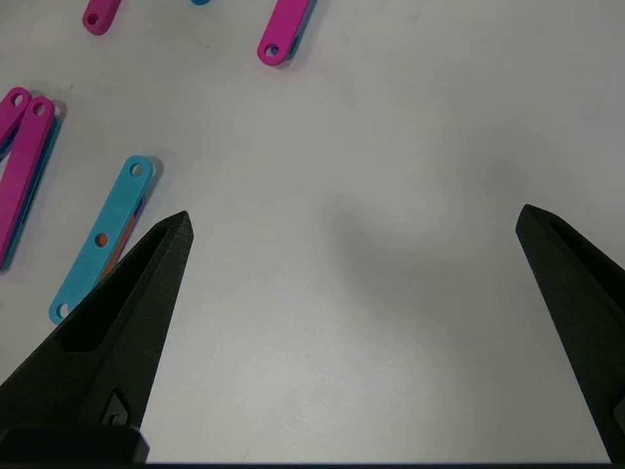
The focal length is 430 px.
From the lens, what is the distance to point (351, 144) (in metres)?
0.266

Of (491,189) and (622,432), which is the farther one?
(491,189)

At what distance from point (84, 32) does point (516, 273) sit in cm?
34.1

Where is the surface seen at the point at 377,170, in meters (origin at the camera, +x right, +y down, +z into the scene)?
(0.040, -0.039, 0.261)

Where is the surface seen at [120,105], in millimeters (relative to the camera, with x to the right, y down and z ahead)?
(-135, -91, 300)

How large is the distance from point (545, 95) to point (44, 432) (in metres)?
0.284

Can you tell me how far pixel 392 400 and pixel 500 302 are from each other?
8.2 cm

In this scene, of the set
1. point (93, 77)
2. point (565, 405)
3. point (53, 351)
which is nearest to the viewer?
point (53, 351)

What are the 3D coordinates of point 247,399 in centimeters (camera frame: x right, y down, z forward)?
(-3.8, 9.8, 25.1)

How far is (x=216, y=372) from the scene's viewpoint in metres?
0.257

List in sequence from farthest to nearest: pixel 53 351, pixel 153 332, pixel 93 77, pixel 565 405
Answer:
pixel 93 77 → pixel 565 405 → pixel 153 332 → pixel 53 351

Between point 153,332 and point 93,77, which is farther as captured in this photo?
point 93,77

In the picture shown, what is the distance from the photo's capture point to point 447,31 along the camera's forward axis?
0.877 feet

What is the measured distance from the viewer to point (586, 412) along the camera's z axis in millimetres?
219

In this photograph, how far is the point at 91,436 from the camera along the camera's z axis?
63 millimetres

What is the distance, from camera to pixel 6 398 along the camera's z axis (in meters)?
0.069

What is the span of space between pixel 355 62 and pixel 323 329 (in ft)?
0.560

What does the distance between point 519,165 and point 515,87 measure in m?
0.049

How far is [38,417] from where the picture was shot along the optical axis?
66 millimetres

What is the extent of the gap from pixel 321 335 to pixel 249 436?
7.3 cm

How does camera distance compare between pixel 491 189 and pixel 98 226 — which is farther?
pixel 98 226

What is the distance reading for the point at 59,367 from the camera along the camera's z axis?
0.074 metres

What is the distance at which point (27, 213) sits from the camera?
29.9cm
